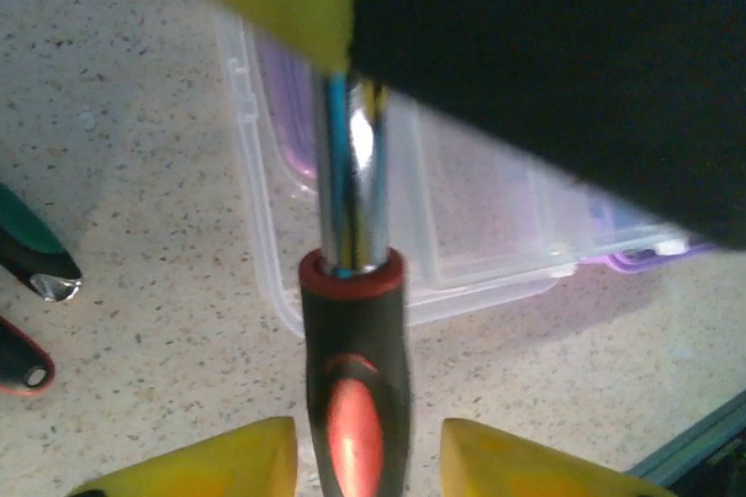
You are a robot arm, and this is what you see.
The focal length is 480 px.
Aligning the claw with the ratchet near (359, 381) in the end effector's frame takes 0.001 metres left and 0.025 metres up.
